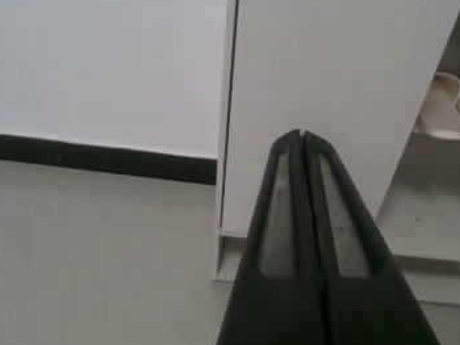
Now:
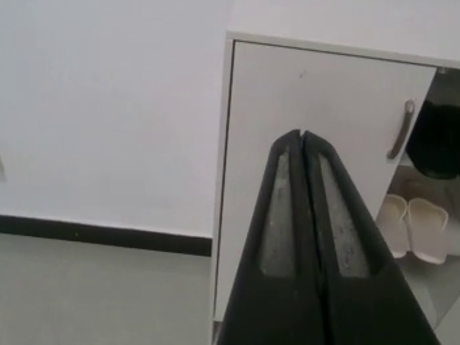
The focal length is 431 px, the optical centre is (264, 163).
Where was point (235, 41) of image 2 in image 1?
out of view
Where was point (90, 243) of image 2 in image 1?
[73, 168]
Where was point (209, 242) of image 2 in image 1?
[214, 164]
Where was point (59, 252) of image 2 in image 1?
[37, 177]
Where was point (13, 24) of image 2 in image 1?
out of view
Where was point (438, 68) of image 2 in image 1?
out of view
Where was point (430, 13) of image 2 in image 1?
out of view
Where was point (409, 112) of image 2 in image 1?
out of view
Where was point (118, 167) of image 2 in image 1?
[106, 61]
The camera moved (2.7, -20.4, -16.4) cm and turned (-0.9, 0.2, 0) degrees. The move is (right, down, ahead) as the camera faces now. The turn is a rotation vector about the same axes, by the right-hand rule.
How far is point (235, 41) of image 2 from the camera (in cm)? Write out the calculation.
Match in image 1: out of view, so can't triangulate
Estimated depth ≈ 44.8 cm
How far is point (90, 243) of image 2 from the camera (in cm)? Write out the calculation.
Match in image 1: (73, 168)
Lens distortion: small
Without the rotation = (73, 168) rotated by (0.9, -0.2, 0) degrees = (71, 161)
Parallax in y = 161 - 243 = -82 px
Pixels from centre = 161 - 163 = -2 px
Depth = (focal length · move down - pixels from centre · move ahead) / parallax = (431 · (-20.4) - (-2) · (-16.4)) / (-82) = (-8792.4 - 32.8) / (-82) = -8825.2 / (-82) = 107.6 cm
